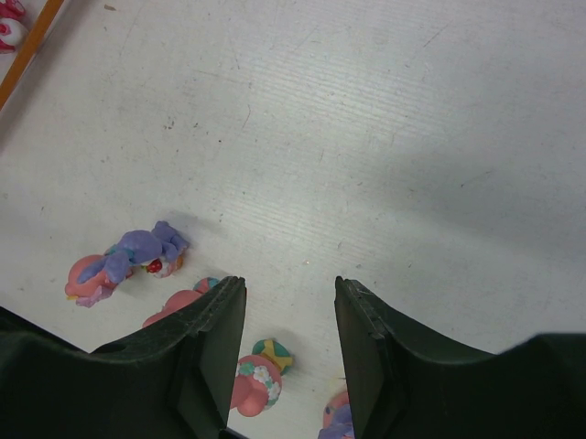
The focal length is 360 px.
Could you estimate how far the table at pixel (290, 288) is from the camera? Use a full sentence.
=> The photo places the table at pixel (290, 288) at a depth of 30.6 cm.
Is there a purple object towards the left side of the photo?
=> Yes, there is.
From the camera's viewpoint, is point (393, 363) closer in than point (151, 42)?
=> yes
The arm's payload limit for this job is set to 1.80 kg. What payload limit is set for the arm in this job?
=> The payload limit is set to 1.80 kg.
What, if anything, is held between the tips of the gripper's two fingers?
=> Nothing is held between the fingertips.
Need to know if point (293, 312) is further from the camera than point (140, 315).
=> no
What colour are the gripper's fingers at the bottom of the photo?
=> Black
